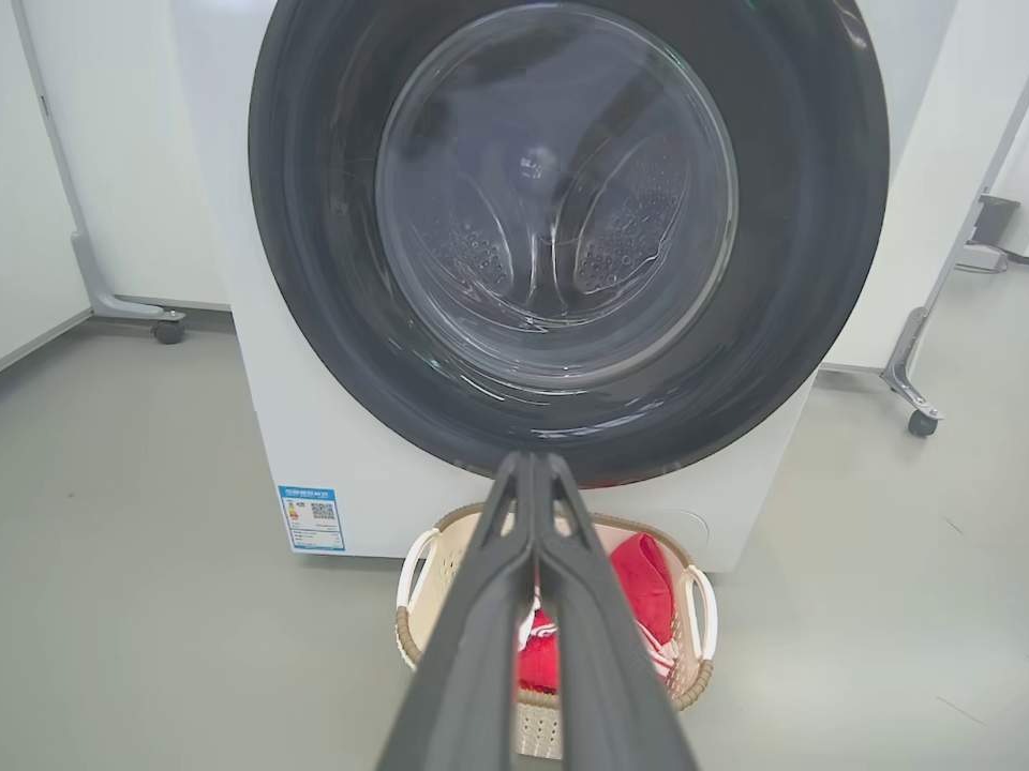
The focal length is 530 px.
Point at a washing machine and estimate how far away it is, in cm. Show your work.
Pixel: (548, 194)
Opposite edges: (228, 285), (861, 285)
Apparent size = 861 - 228 = 633 px
Actual size ≈ 52.8 cm
Depth = focal length · actual size / apparent size = 530 · 52.8 / 633 = 44.2 cm
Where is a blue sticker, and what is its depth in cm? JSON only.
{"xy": [304, 501], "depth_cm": 59.1}
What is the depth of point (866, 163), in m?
0.348
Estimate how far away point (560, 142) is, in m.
0.446
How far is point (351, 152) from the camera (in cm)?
43.1
